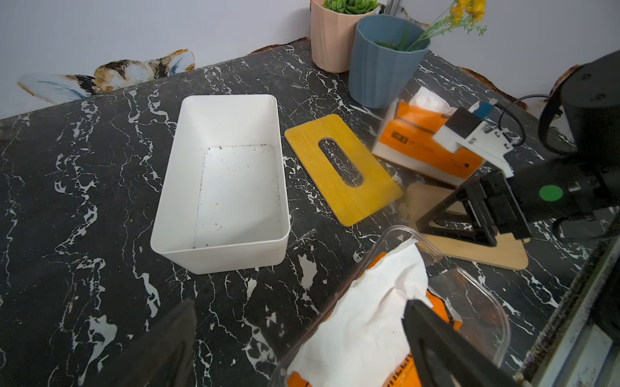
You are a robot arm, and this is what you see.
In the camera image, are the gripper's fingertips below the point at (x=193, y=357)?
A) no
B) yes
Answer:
A) no
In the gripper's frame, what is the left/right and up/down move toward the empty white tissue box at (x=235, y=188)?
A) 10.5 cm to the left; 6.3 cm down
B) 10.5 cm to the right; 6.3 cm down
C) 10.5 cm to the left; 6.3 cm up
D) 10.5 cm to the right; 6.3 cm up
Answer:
A) 10.5 cm to the left; 6.3 cm down
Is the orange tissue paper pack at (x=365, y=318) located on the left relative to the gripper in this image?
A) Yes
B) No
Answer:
B) No
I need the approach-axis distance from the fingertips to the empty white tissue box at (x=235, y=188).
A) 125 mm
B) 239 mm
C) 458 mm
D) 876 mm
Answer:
B) 239 mm
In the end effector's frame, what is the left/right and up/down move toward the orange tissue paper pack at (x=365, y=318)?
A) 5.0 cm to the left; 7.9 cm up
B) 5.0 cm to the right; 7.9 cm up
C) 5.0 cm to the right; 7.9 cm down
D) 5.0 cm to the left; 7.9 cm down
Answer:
C) 5.0 cm to the right; 7.9 cm down
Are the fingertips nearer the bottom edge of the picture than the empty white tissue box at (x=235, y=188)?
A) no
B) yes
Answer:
B) yes
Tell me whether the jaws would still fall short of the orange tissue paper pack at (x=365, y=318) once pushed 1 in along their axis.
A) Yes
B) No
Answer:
A) Yes
